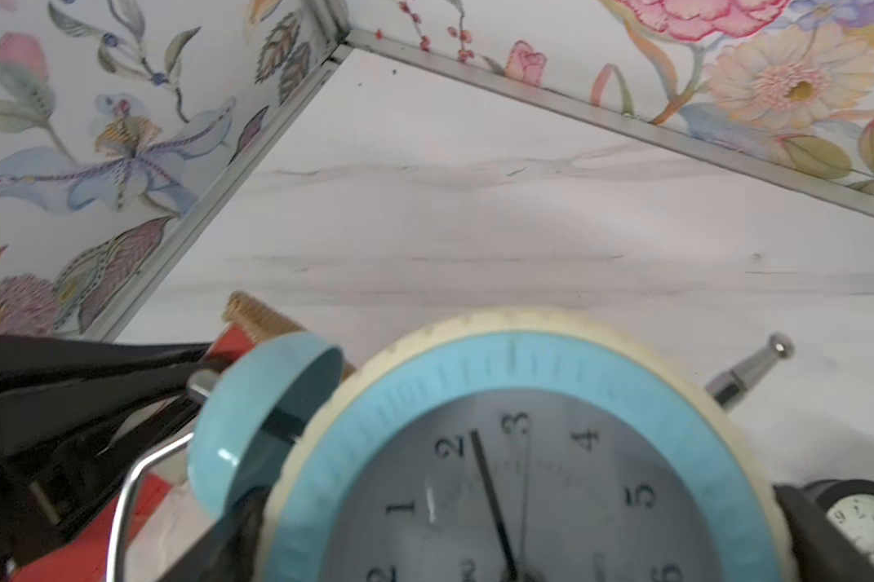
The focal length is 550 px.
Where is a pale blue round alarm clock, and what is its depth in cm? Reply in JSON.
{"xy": [435, 576], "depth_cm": 8.2}
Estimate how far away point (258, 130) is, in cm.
67.6
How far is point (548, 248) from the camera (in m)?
0.500
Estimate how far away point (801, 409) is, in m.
0.411
